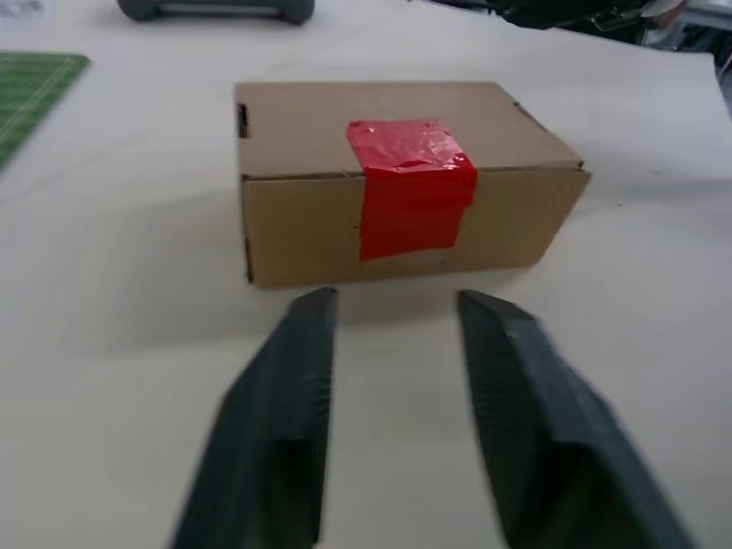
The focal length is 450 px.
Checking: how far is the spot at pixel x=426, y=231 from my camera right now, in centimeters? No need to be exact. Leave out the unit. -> 20
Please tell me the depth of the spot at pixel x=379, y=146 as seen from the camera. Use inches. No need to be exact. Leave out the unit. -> 7
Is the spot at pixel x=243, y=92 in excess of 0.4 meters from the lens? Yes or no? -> No.
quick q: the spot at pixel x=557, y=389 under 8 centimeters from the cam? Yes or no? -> Yes.
